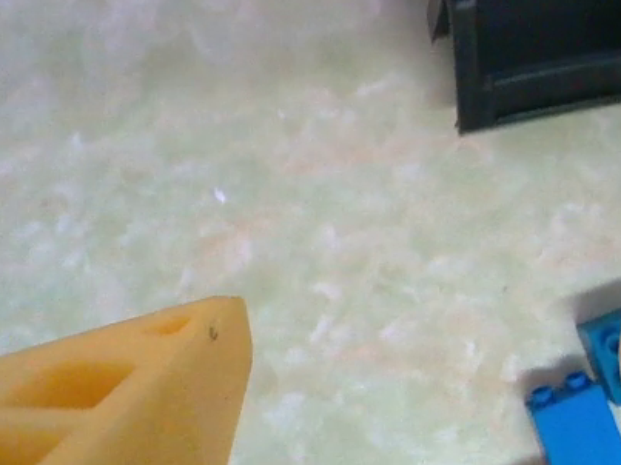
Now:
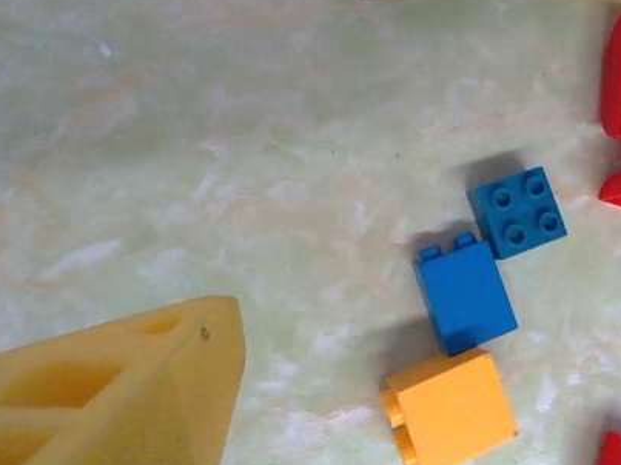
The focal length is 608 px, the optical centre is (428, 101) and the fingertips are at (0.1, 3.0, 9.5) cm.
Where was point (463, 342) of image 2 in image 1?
out of view
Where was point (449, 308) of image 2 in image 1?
[563, 453]
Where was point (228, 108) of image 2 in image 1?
[339, 248]
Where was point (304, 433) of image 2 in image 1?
out of view
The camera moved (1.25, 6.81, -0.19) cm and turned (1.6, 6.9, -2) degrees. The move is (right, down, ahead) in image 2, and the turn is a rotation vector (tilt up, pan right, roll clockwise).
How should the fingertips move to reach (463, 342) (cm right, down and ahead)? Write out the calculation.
Same point in image 1: out of view, so can't triangulate
Depth by eye ≈ 24.3 cm
Right of the camera = (x - centre x) × depth / focal length = (463 - 428) × 24.3 / 608 = 1.4 cm
Down from the camera = (y - centre y) × depth / focal length = (342 - 101) × 24.3 / 608 = 9.6 cm
From the fingertips = (right, down, depth) - fingertips = (1.4, 9.6, 24.3) - (0.1, 3.0, 9.5) = (1.3, 6.6, 14.8) cm
Would the fingertips close on that exact spot? no
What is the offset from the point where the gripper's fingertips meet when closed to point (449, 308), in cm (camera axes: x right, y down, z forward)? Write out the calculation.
Same point in image 1: (563, 453)
Lens distortion: small
Corrected for the turn = (563, 453) rotated by (-1.6, -6.9, 2) degrees = (477, 473)
Parallax in y = 473 - 308 = 165 px
Pixels from centre = 473 - 101 = 372 px
Depth = (focal length × move down - pixels from centre × move ahead) / parallax = (608 × 6.81 - 372 × (-0.19)) / 165 = (4140.48 - (-70.68)) / 165 = 4211.16 / 165 = 25.5 cm
Right of the camera = (x - centre x) × depth / focal length = (449 - 428) × 25.5 / 608 = 0.9 cm
Down from the camera = (y - centre y) × depth / focal length = (308 - 101) × 25.5 / 608 = 8.7 cm
From the fingertips = (right, down, depth) - fingertips = (0.9, 8.7, 25.5) - (0.1, 3.0, 9.5) = (0.8, 5.7, 16.0) cm
Would the fingertips close on that exact spot? no
